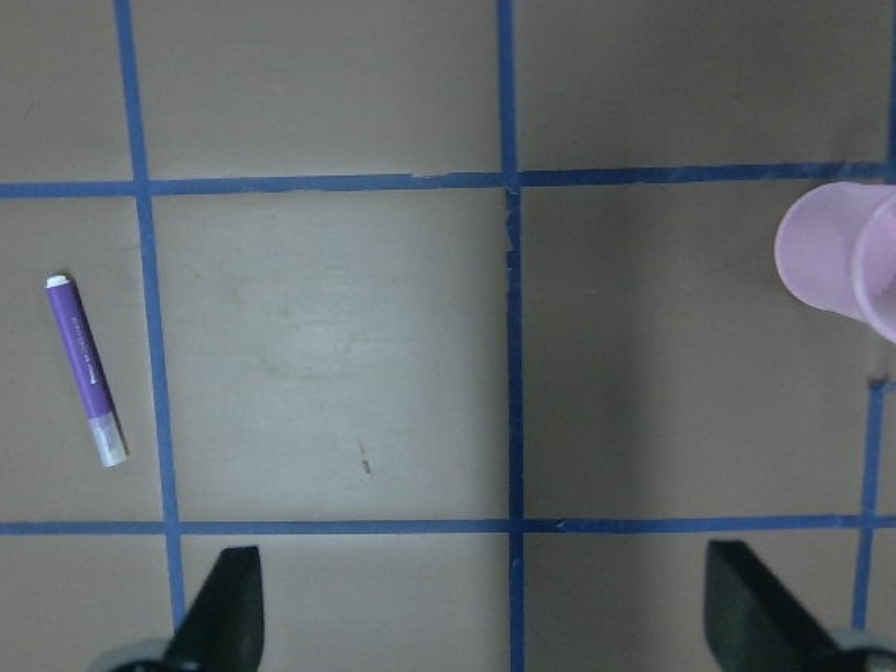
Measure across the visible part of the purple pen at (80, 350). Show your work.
Physical size ~ 13.5 cm
Edges: (56, 274), (117, 462)
Size in pixels = sqrt((117 - 56)**2 + (462 - 274)**2) = 198 px
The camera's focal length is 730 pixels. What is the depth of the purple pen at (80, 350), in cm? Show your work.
Depth = focal length * physical size / size in pixels = 730 * 13.5 / 198 = 49.8 cm
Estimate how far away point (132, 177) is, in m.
0.473
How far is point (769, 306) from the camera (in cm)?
47.7
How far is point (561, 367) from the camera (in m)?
0.487
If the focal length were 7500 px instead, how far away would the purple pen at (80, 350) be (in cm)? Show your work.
Depth = focal length * physical size / size in pixels = 7500 * 13.5 / 198 = 511.4 cm
